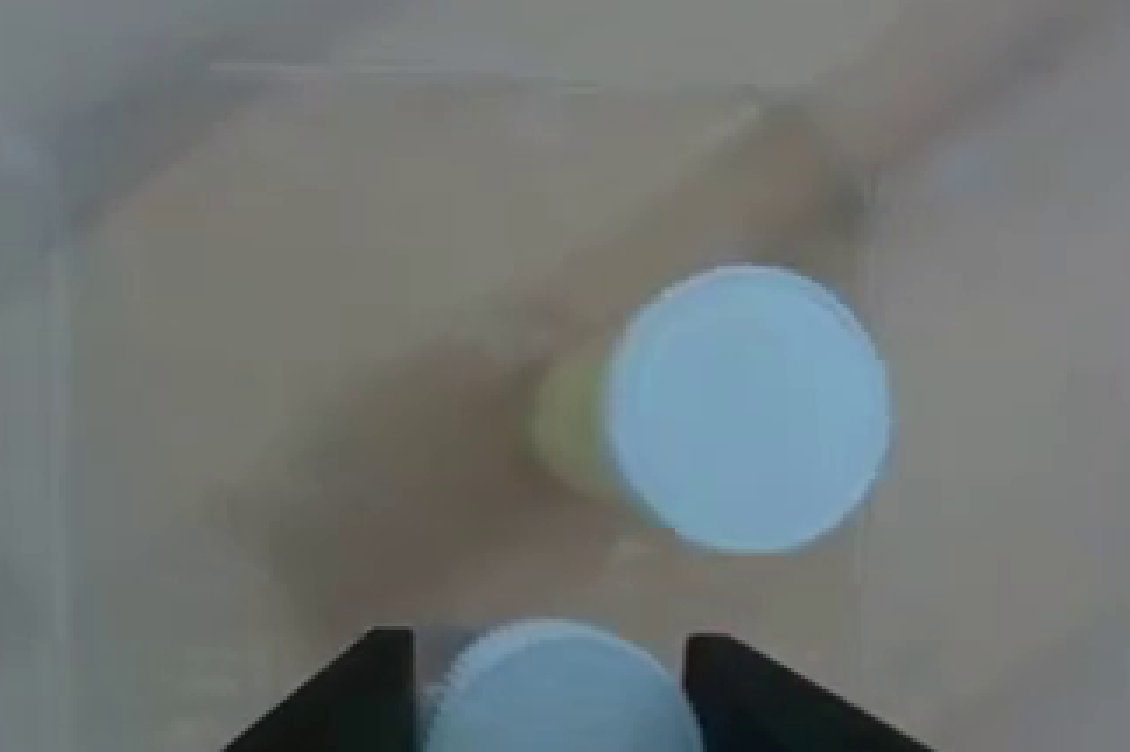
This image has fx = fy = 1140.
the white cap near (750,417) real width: 0.028 m
